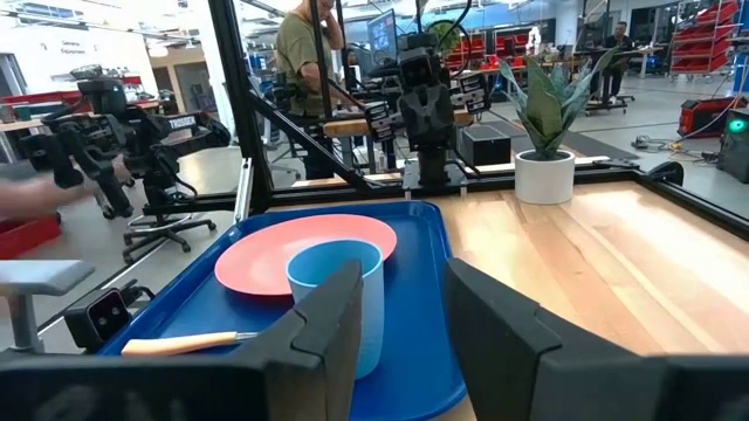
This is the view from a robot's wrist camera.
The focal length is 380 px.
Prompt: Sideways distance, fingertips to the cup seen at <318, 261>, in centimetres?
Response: 6.3 cm to the left

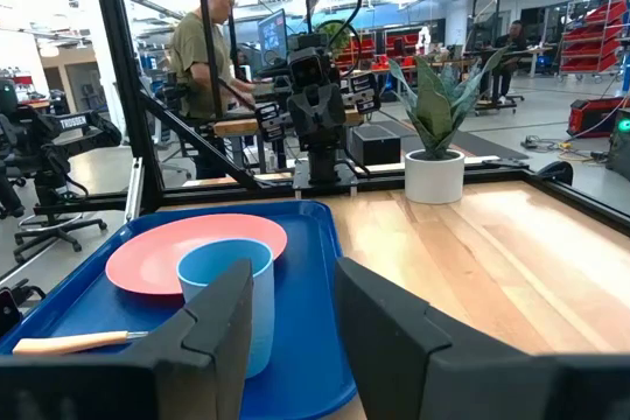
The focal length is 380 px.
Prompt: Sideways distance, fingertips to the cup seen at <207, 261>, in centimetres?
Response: 6.5 cm to the left

